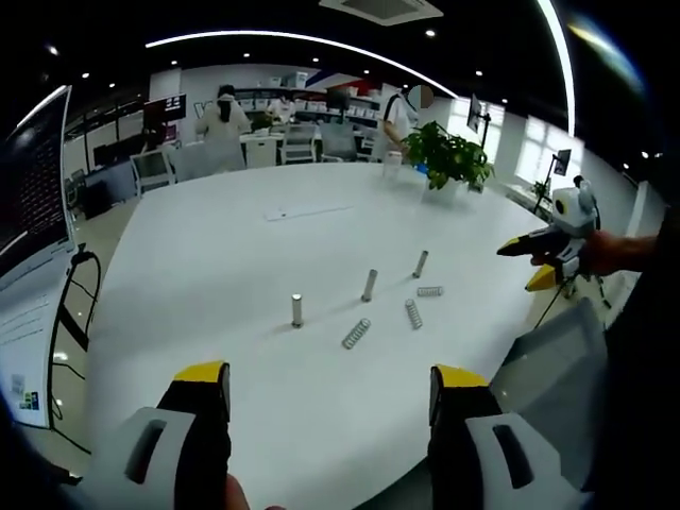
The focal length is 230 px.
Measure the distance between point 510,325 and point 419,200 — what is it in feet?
2.083

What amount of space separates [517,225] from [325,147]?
1.840 metres

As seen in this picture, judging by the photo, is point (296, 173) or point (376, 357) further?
point (296, 173)

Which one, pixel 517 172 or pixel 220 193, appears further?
pixel 517 172

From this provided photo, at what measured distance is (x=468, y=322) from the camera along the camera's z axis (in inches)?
13.21

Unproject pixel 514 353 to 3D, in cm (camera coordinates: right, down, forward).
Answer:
(34.0, 16.6, 29.8)

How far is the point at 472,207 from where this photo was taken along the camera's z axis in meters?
0.913

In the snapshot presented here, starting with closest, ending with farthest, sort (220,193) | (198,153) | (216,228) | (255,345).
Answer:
(255,345) → (216,228) → (220,193) → (198,153)

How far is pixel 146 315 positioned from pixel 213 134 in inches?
92.68

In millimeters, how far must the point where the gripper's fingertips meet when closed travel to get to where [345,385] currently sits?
152

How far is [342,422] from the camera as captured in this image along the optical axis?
203 millimetres

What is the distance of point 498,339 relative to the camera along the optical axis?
0.304 metres

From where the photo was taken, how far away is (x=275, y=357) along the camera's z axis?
0.262 meters

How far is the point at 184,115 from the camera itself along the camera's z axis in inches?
79.28

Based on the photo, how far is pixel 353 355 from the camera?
0.277 metres

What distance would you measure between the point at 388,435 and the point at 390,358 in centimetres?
10.7

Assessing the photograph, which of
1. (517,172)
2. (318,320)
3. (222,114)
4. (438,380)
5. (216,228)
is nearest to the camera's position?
(438,380)

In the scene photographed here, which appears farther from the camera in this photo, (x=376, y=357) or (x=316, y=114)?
(x=316, y=114)

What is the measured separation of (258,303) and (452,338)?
30.9 cm

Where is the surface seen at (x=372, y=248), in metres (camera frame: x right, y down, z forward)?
(0.084, -0.037, 0.493)

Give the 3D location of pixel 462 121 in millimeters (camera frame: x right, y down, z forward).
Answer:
(3296, -3686, 4215)

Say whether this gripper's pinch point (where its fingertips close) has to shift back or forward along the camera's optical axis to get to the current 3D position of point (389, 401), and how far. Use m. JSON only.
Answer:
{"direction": "forward", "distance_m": 0.111}

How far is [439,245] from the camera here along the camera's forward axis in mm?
543

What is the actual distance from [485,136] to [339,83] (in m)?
4.896

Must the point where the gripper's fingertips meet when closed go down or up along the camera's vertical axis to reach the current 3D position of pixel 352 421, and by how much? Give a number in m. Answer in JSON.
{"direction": "down", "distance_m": 0.114}

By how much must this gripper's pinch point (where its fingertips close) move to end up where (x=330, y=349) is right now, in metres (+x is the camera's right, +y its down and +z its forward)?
(-0.008, 0.052, 0.166)

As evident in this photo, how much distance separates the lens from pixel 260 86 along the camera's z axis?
3.895 meters
